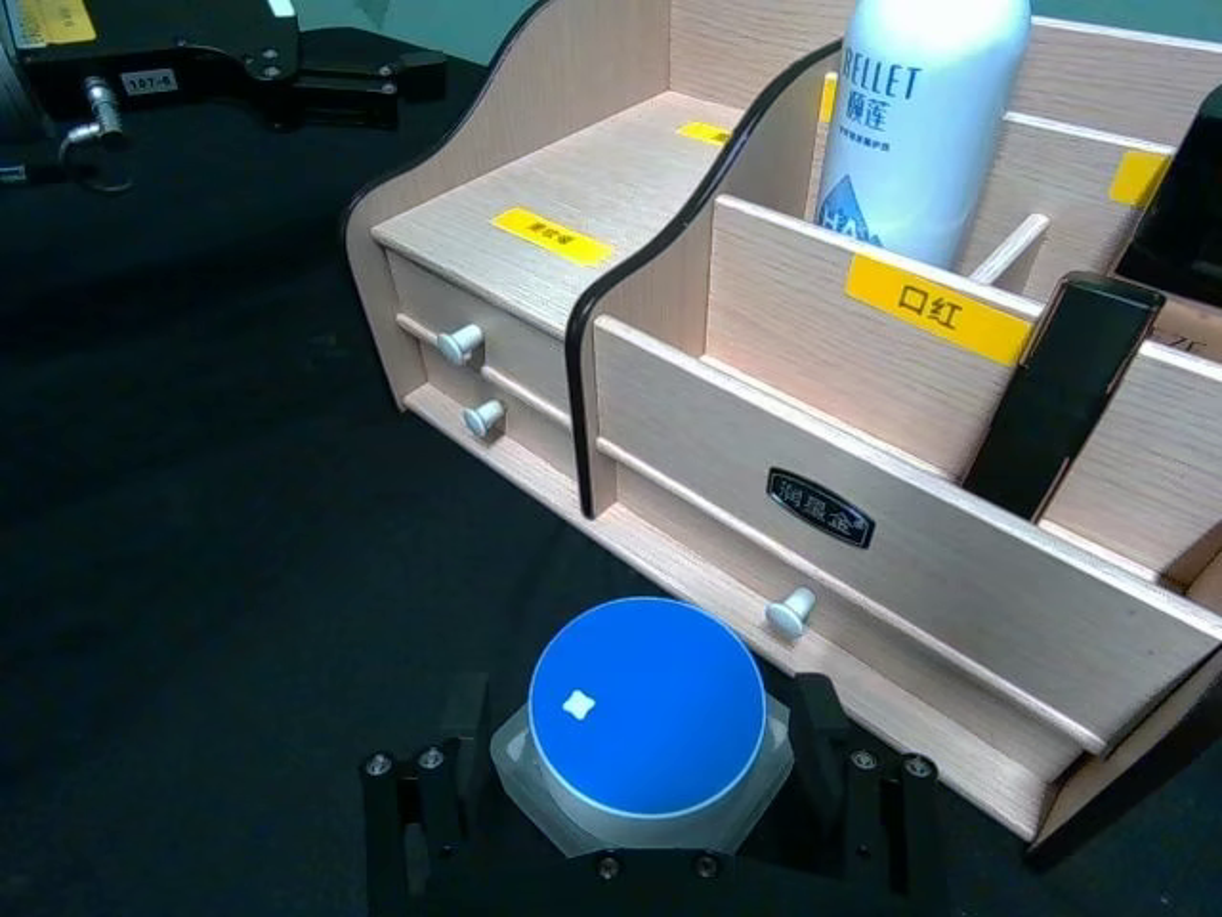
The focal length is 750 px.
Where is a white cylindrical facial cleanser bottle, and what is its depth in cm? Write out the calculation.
Position in the image: (927, 65)
Edges: (839, 91), (995, 137)
Span in the image = sqrt((995 - 839)^2 + (137 - 91)^2) = 163 px
True span ≈ 4.2 cm
Distance = focal length * true span / span in the image = 750 * 4.2 / 163 = 19.3 cm
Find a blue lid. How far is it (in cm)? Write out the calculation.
Position in the image: (646, 705)
Edges: (529, 707), (764, 707)
Span in the image = 764 - 529 = 235 px
True span ≈ 5.2 cm
Distance = focal length * true span / span in the image = 750 * 5.2 / 235 = 16.6 cm
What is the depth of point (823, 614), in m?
0.22
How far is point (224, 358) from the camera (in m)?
0.36
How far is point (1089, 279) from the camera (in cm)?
15.8
